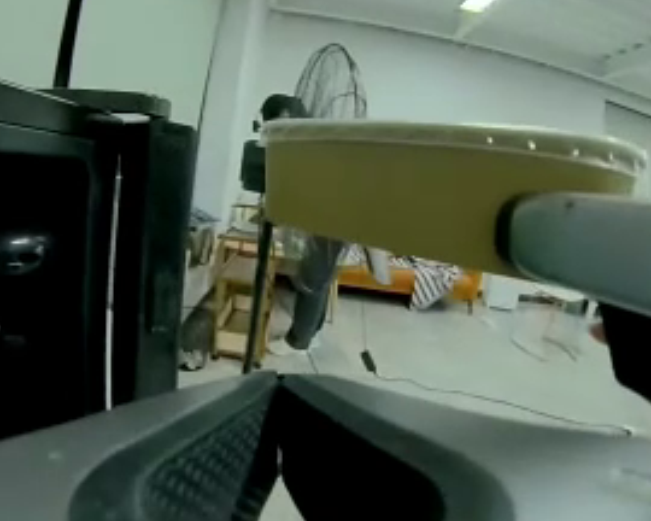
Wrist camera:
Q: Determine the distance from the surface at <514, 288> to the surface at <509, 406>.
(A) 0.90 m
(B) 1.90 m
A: B
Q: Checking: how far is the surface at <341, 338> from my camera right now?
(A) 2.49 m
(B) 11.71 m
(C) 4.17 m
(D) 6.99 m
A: A
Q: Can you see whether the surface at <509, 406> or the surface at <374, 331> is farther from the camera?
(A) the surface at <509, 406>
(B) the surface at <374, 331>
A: B
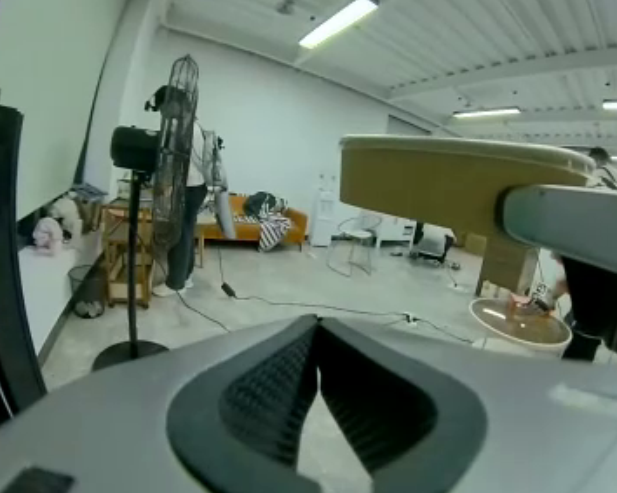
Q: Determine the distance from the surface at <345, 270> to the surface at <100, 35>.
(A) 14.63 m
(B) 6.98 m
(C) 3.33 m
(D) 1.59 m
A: C
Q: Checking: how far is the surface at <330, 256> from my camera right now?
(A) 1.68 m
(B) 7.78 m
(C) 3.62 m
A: C
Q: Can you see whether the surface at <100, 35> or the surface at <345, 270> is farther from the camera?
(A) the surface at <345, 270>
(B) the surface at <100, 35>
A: A
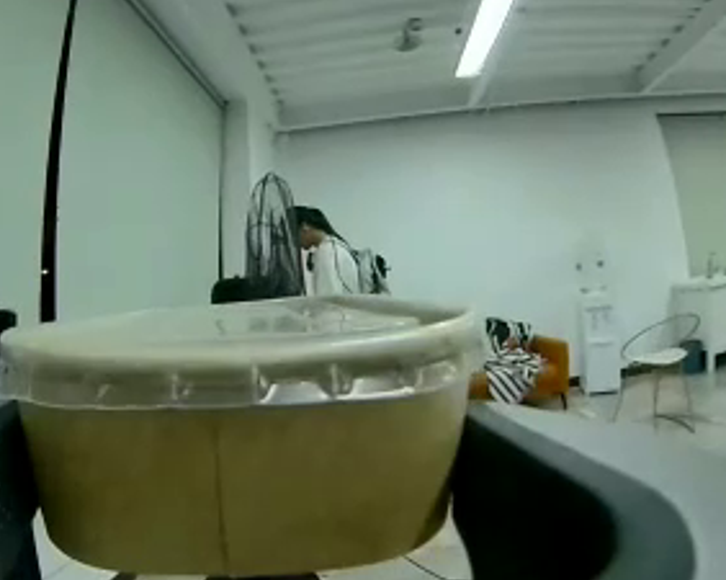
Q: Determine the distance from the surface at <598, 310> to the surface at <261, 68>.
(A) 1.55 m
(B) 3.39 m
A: B
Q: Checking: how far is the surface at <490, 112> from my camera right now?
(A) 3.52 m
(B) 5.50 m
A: A
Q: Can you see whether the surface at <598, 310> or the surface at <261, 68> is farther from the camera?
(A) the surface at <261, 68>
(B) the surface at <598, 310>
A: B
